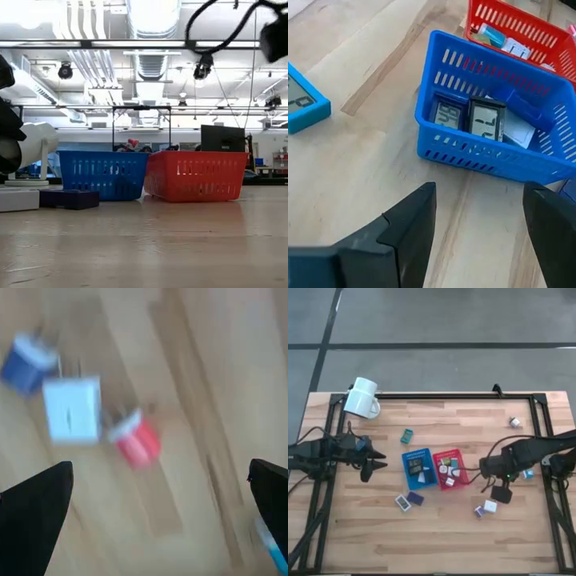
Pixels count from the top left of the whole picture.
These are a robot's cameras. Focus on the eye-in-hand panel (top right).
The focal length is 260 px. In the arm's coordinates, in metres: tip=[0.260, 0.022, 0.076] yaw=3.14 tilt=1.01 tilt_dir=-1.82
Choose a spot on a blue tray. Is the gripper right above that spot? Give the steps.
Blue tray: pixel (508, 152)
Spot straight below the gripper: (425, 247)
Gap right in the image ≈ 0.045 m
Gap up in the image ≈ 0.058 m
Image right, in the arm's axes = (cos(yaw), sin(yaw)) = (cos(3.14), sin(3.14)) = (-1.000, 0.002)
Image up, in the arm's axes = (-sin(yaw), cos(yaw)) = (-0.002, -1.000)
Move = gap right × image right + gap up × image up = 0.045 × (-1.000, 0.002) + 0.058 × (-0.002, -1.000) = (-0.045, -0.058) m
Goal = tip + move = (0.260, 0.022) + (-0.045, -0.058) = (0.215, -0.036) m
Distance to move = √((-0.045)² + (-0.058)²) = 0.073 m
Lined up (within 0.02 m)? 0.073 ≥ 0.02, so no
